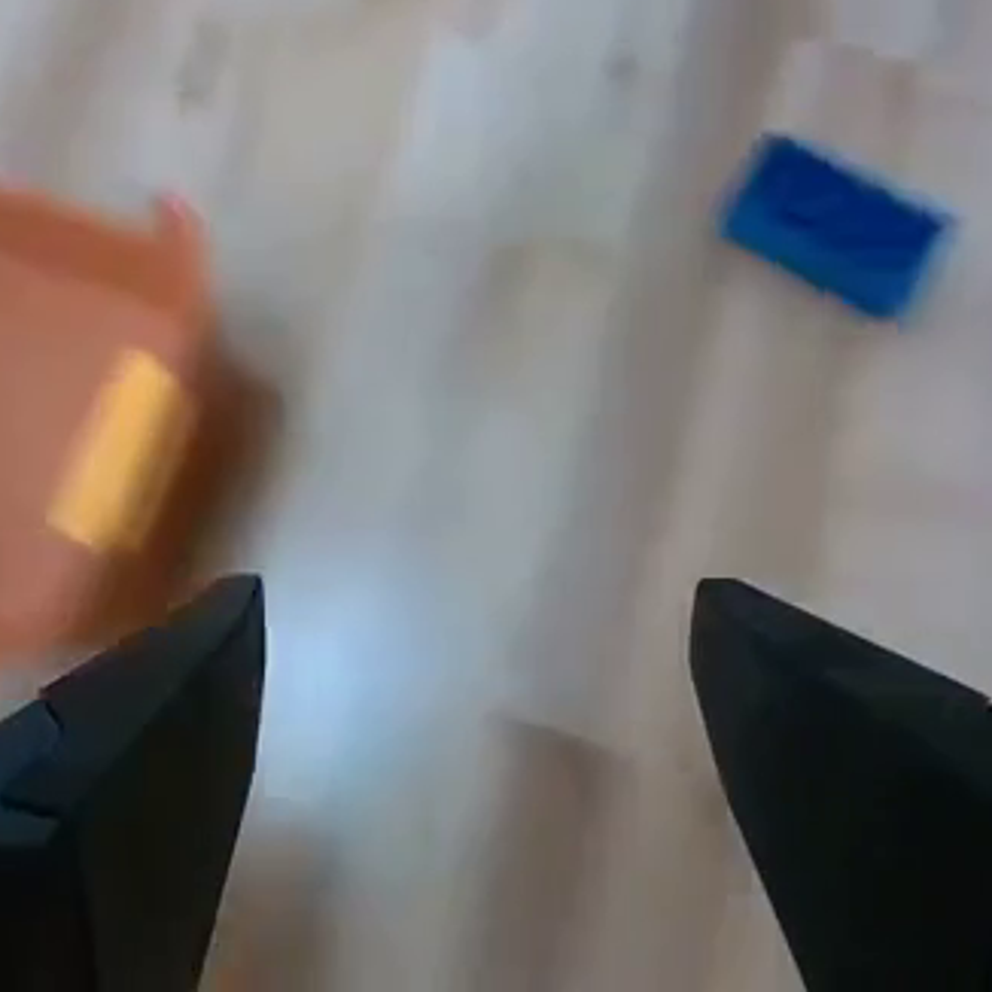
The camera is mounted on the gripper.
Prompt: Report the longest visible dimension of the blue block near 817,217. No need to be exact.
Response: 6 cm

Prompt: Tell me how wide the blue block near 817,217 is. No need to be exact.
Response: 4 cm

